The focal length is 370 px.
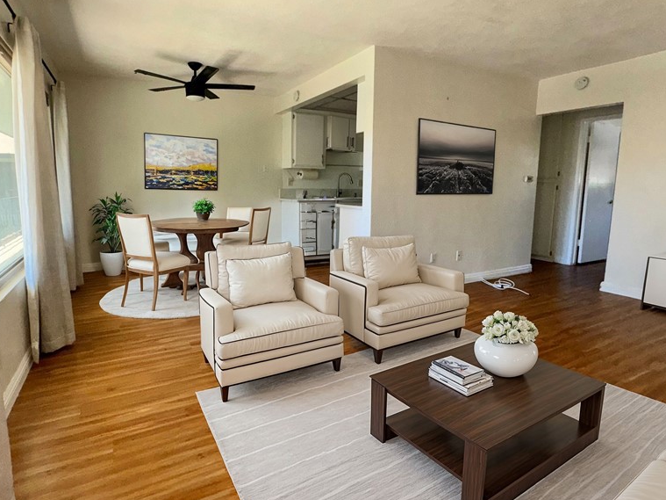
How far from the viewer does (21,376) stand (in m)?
2.23

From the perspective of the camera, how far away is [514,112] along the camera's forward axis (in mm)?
5238

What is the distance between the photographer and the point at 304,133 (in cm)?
596

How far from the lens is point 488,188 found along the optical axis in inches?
203

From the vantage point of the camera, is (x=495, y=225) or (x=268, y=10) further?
(x=495, y=225)

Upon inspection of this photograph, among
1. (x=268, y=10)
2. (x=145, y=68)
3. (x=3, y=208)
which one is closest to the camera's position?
(x=3, y=208)

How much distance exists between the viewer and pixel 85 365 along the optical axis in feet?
8.24

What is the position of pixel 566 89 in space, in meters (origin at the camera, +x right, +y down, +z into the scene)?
(3.05, -2.16, 5.12)

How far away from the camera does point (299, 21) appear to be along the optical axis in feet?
10.3

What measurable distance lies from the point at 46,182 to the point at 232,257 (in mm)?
1537

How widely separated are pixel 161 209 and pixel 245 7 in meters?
3.45

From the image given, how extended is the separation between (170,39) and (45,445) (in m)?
3.56

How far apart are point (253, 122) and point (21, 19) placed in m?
3.79

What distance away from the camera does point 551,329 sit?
3636 millimetres

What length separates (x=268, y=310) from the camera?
2.42 metres

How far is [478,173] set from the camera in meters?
5.02

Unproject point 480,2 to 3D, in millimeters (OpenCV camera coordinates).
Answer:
(1143, -1963, 2927)

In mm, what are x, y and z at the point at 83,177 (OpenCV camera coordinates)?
(-3508, -1031, 4769)

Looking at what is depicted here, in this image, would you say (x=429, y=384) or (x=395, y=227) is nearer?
(x=429, y=384)

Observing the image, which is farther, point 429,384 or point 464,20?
point 464,20

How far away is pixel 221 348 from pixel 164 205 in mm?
4045

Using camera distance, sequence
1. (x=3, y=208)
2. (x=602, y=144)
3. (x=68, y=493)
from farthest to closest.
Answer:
(x=602, y=144) > (x=3, y=208) > (x=68, y=493)

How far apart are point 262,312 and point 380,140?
2.52 m
